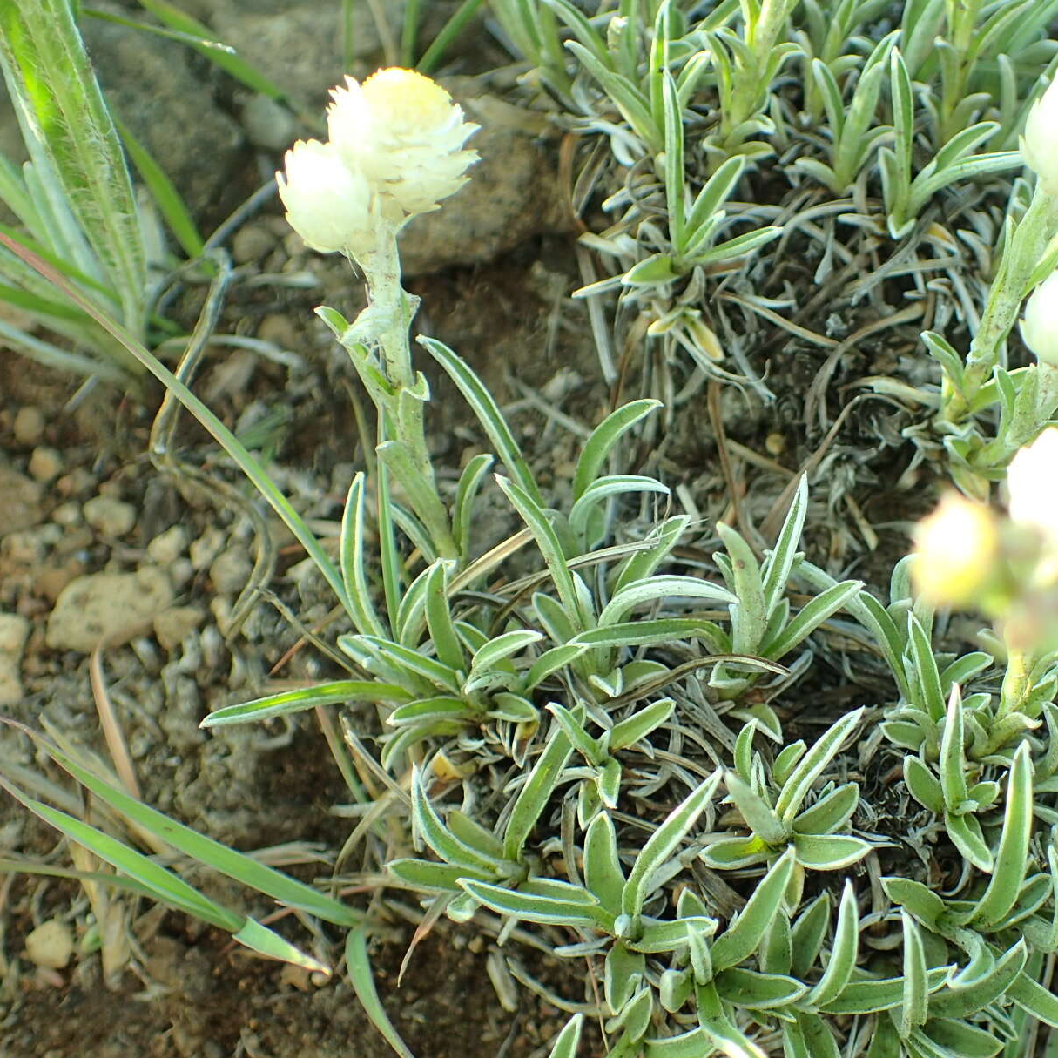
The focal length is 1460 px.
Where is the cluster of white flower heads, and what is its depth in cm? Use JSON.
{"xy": [375, 161], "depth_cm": 23.7}
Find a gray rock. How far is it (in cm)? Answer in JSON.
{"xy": [493, 189], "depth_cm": 33.8}
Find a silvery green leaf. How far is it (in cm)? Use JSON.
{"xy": [306, 702], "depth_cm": 27.0}
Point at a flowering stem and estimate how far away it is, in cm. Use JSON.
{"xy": [402, 388], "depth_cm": 26.5}
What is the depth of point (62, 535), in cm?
32.3
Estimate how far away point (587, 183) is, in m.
0.341
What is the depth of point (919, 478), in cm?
33.1
